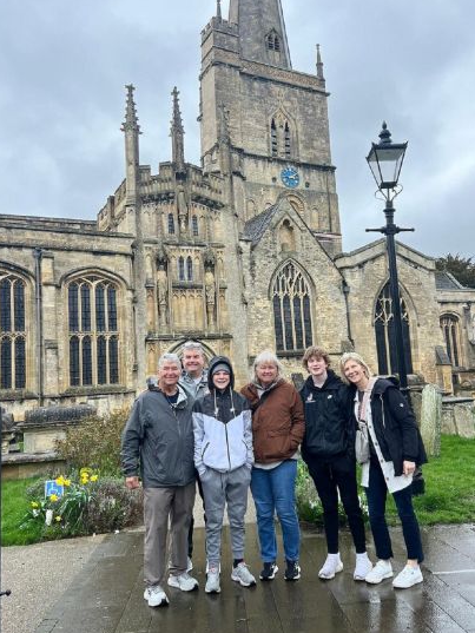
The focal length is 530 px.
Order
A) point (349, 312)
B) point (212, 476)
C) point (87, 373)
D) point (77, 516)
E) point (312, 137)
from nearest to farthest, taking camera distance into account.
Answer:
1. point (212, 476)
2. point (77, 516)
3. point (87, 373)
4. point (349, 312)
5. point (312, 137)

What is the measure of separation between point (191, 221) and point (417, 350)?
13.8 m

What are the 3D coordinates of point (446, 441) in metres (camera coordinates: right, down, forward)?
(5.01, 3.00, 12.60)

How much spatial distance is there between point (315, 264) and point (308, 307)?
214 cm

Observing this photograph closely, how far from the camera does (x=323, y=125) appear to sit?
41.6 meters

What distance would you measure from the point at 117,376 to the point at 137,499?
14740mm

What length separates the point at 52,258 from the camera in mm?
20549

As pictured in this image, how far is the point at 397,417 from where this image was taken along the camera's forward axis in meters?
4.65

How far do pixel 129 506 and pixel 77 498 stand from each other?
0.69 m

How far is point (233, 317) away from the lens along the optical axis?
23.7m

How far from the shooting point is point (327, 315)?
25.8 m

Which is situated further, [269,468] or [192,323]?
[192,323]

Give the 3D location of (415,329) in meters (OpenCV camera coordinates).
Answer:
(9.59, 0.69, 28.18)

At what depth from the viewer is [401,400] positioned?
468 cm

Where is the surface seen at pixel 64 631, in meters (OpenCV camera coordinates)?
(-1.27, 2.31, 3.96)

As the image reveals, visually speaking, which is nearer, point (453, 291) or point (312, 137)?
point (453, 291)

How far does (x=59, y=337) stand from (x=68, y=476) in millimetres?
12829

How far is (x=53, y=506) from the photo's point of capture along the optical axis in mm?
7051

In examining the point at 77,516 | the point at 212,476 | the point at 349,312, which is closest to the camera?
the point at 212,476

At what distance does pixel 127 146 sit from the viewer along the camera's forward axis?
901 inches

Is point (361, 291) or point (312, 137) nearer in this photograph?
point (361, 291)

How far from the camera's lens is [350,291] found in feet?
86.9

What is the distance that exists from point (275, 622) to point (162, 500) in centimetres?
135
